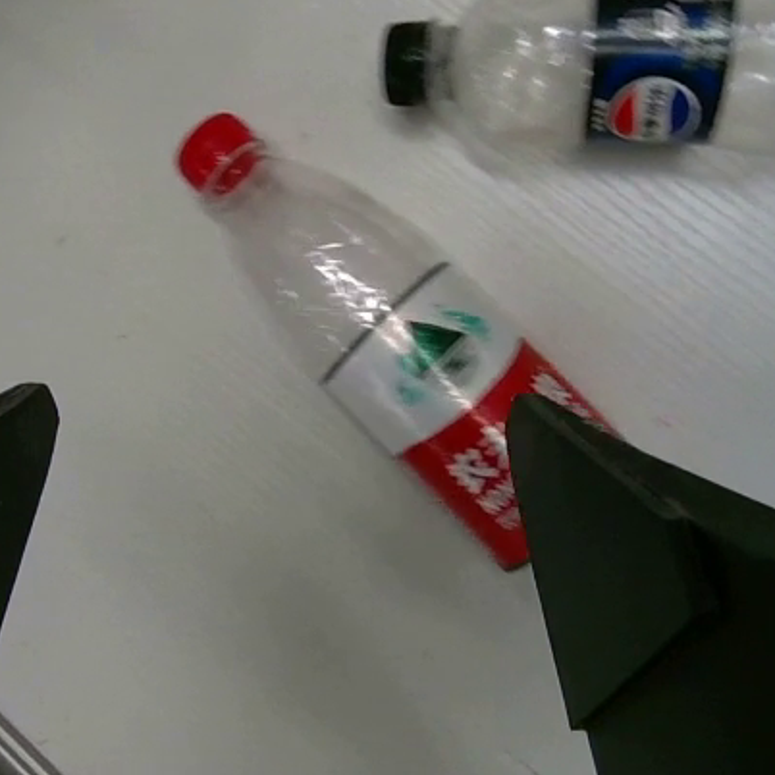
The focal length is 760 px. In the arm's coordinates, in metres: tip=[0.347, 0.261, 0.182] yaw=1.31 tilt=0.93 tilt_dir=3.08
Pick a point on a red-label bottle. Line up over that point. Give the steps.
Red-label bottle: pixel (398, 346)
Spot straight below the gripper: (376, 382)
Error right in the image ≈ 0.007 m
Error up in the image ≈ 0.012 m
Image right, in the arm's axes = (cos(yaw), sin(yaw)) = (cos(1.31), sin(1.31)) = (0.258, 0.966)
Image up, in the arm's axes = (-sin(yaw), cos(yaw)) = (-0.966, 0.258)
Move = error right × image right + error up × image up = 0.007 × (0.258, 0.966) + 0.012 × (-0.966, 0.258) = (-0.010, 0.010) m
Goal = tip + move = (0.347, 0.261) + (-0.010, 0.010) = (0.337, 0.271) m
Length of the move = √((-0.010)² + 0.010²) = 0.014 m
Already lined up (within 0.02 m)? 0.014 < 0.02, so yes
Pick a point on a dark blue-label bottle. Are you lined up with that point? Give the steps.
Dark blue-label bottle: pixel (658, 47)
Spot straight below the gripper: (376, 382)
Error right in the image ≈ 0.089 m
Error up in the image ≈ 0.106 m
Image right, in the arm's axes = (cos(yaw), sin(yaw)) = (cos(1.31), sin(1.31)) = (0.258, 0.966)
Image up, in the arm's axes = (-sin(yaw), cos(yaw)) = (-0.966, 0.258)
Move = error right × image right + error up × image up = 0.089 × (0.258, 0.966) + 0.106 × (-0.966, 0.258) = (-0.079, 0.113) m
Goal = tip + move = (0.347, 0.261) + (-0.079, 0.113) = (0.268, 0.374) m
Length of the move = √((-0.079)² + 0.113²) = 0.138 m
Lined up (within 0.02 m)? 0.138 ≥ 0.02, so no
